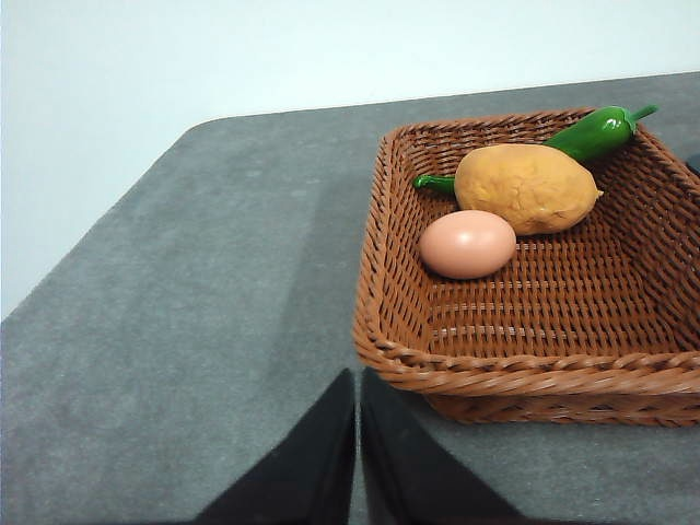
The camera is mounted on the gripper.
Down or up in the picture: which way must the wicker basket seen at x=394, y=329 go to end up at the green pepper?
(A) up
(B) down

(A)

The green pepper is the goal; which way does the wicker basket seen at x=394, y=329 move relative to the camera: farther or closer?
(A) closer
(B) farther

(B)

Is the egg found to the left or right of the green pepper in this wrist-cam image?
(A) right
(B) left

(B)

On the screen, to get to the egg, which vertical direction does the green pepper need to take?
(A) down
(B) up

(A)

